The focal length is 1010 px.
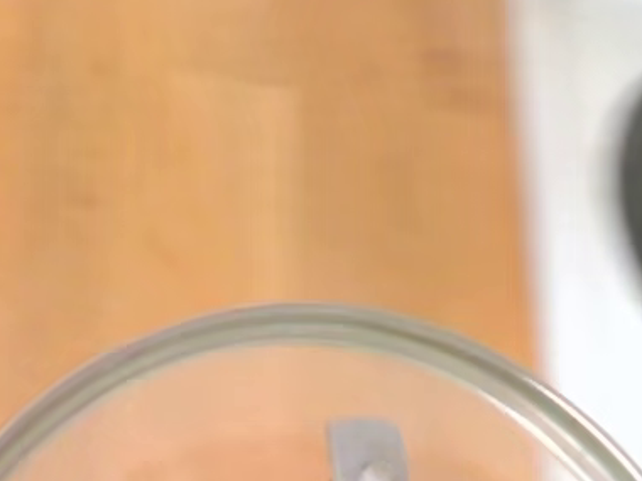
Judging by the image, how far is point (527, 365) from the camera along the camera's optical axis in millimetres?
409

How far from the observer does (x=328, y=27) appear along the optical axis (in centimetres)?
42.3

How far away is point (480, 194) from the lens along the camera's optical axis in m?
0.422

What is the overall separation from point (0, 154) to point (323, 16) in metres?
0.148

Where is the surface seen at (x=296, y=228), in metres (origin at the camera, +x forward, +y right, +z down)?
(0.390, -0.009, -0.005)

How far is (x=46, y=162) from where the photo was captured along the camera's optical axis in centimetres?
36.3

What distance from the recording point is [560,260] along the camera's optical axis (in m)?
0.432

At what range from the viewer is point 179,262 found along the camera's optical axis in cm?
36.9

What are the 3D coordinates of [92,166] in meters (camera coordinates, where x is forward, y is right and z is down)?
(0.368, -0.084, -0.027)

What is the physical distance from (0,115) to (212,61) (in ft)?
0.282

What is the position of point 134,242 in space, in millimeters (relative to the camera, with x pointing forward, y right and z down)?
(365, -68, 1)

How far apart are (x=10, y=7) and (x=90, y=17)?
0.030 m

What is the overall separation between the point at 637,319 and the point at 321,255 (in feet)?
0.466

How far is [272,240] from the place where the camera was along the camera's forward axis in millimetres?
385

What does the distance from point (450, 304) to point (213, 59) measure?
0.440ft

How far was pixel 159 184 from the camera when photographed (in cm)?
37.5

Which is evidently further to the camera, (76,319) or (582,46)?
(582,46)

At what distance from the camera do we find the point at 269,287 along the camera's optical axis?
37.9 centimetres
